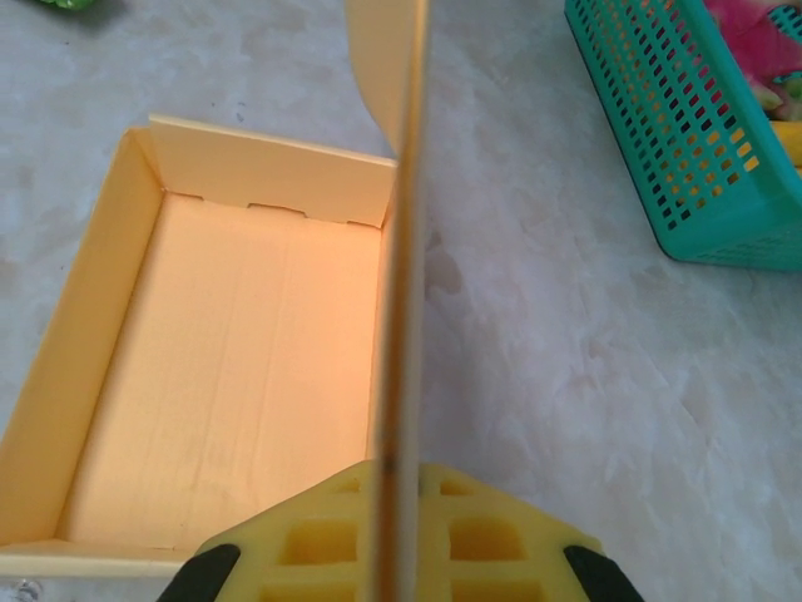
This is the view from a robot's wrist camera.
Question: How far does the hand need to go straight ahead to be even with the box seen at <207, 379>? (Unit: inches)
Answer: 3

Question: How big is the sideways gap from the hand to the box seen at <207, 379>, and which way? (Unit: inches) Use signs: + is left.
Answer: 3

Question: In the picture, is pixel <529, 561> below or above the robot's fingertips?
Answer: below

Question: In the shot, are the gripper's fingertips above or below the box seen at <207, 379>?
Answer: below

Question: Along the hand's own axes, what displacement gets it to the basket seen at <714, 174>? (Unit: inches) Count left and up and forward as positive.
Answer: [-8, 0, 10]

